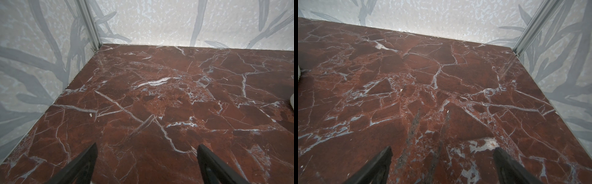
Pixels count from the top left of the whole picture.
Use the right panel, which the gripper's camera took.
Input: Checking: how far is the point at 531,129 from the point at 435,142?
a: 18.4 centimetres
b: 8.4 centimetres
Output: a
Input: is the point at 435,142 further away than 9.2 centimetres from cam
a: Yes
b: No
Output: a
Input: Can you tell how far the point at 320,54 is from the camera?
a: 24.3 centimetres
b: 39.1 centimetres
Output: a
